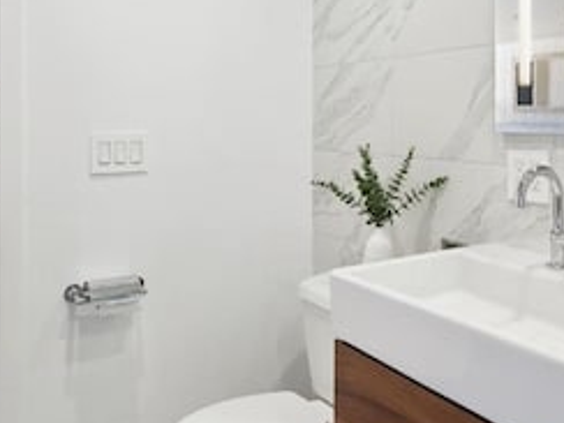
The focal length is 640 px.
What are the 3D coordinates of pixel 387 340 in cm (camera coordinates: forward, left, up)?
(127, -21, -25)

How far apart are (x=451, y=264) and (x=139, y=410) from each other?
1219 mm

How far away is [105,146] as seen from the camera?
209 centimetres

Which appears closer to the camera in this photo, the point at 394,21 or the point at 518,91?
the point at 518,91

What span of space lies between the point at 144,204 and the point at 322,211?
64 centimetres

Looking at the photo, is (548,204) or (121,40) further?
(121,40)

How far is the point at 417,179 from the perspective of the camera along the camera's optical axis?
1912 millimetres

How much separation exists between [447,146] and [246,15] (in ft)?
2.98

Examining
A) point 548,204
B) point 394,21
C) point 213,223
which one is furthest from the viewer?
point 213,223

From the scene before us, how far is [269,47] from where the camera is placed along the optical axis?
2.30m

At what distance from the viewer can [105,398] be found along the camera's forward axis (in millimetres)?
2202

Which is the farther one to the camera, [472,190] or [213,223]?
[213,223]

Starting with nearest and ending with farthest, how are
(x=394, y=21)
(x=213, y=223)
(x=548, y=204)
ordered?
(x=548, y=204) → (x=394, y=21) → (x=213, y=223)

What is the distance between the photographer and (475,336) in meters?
1.04

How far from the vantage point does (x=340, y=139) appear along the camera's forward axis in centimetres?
227

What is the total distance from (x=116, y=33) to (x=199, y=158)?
1.60 ft

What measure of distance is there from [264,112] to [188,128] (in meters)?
0.29

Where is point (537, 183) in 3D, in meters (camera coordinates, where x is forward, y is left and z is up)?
(1.51, -0.63, 0.07)

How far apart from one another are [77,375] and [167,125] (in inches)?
32.1

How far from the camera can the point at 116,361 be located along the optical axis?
7.23 ft

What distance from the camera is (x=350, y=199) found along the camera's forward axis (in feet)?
6.55

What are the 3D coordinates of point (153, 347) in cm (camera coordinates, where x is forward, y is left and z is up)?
(225, 40, -43)

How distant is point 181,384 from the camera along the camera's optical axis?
2.32 metres
